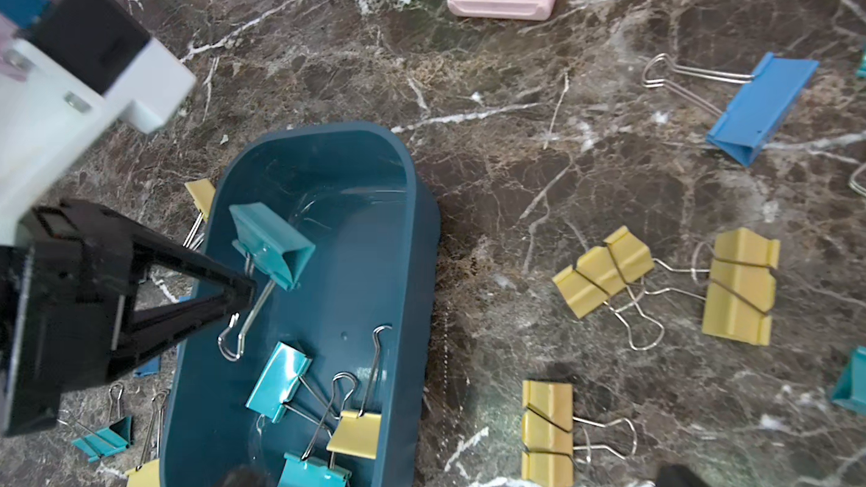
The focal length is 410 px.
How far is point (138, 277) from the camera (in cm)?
17.1
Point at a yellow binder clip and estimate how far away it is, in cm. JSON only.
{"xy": [546, 421], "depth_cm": 21.7}
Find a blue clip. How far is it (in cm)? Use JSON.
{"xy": [762, 103], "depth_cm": 21.6}
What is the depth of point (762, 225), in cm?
21.8
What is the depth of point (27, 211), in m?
0.148
